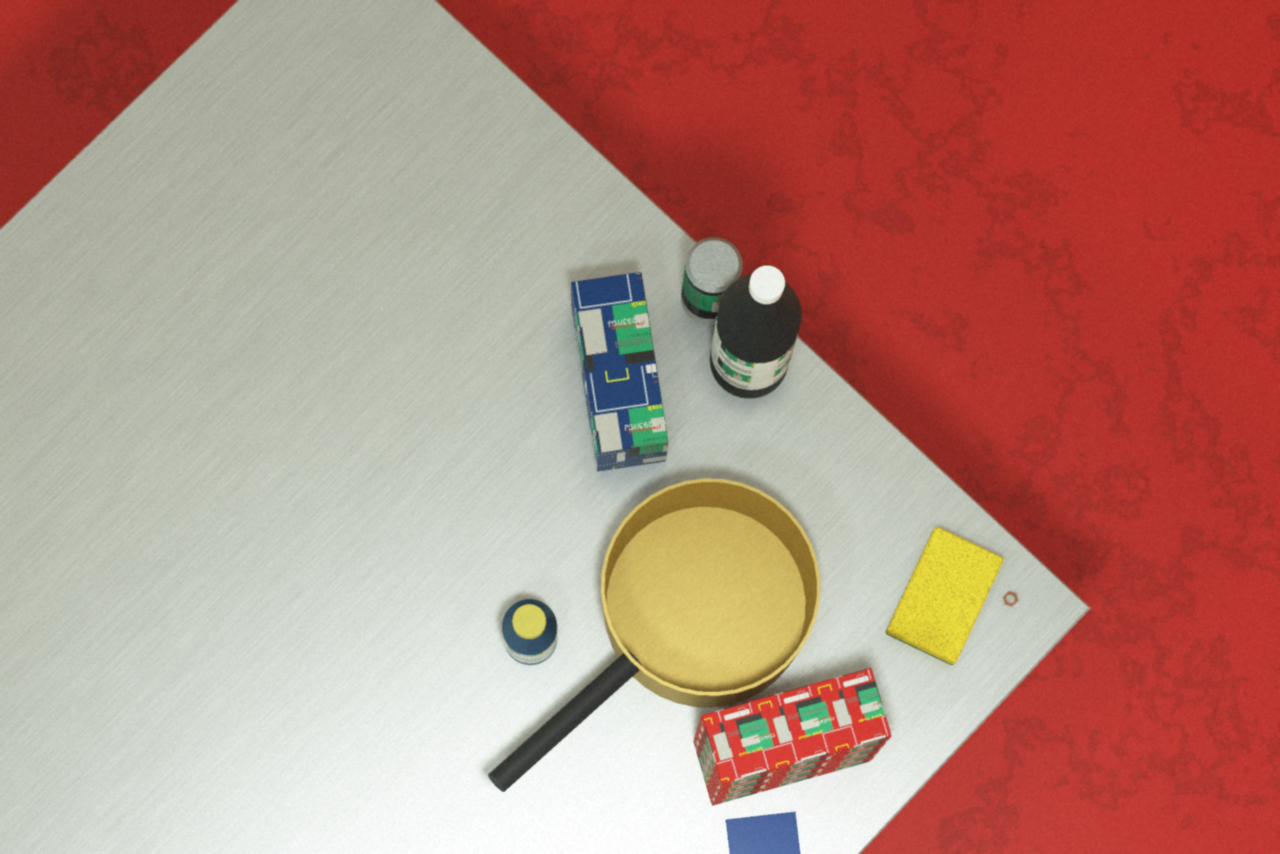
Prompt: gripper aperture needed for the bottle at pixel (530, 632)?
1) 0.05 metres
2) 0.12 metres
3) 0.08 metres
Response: 1

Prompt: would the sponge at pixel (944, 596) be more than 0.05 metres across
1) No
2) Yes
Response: 2

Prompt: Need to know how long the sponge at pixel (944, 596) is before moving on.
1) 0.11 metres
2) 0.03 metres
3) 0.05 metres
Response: 1

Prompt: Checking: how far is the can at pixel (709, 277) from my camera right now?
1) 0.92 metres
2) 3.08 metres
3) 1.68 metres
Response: 2

